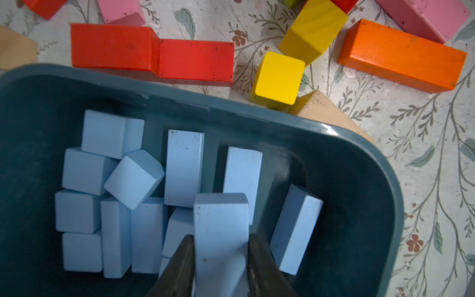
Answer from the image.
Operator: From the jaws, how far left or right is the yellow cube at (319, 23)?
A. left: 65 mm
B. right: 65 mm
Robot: B
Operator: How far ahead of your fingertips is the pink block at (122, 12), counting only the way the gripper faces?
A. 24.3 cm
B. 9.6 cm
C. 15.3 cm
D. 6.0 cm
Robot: B
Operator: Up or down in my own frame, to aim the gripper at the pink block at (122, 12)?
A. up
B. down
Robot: A
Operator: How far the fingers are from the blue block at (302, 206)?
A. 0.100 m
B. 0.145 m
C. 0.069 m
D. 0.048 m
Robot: C
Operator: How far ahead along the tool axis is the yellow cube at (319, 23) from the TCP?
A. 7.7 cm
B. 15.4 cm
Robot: A
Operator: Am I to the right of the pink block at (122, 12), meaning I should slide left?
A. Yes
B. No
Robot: A
